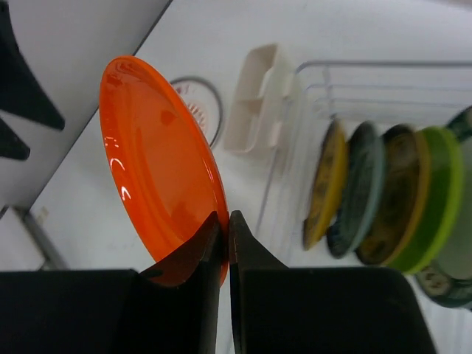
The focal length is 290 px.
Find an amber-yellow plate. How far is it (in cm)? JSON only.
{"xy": [324, 184], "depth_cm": 28.9}
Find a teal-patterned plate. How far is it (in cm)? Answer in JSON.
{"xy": [453, 276], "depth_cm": 23.6}
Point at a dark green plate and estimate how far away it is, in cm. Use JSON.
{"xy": [357, 192], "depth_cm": 25.9}
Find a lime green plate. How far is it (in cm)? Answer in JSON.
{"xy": [435, 200], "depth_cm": 23.1}
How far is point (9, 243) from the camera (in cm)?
62.9
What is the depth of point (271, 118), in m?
0.319
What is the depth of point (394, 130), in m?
0.296
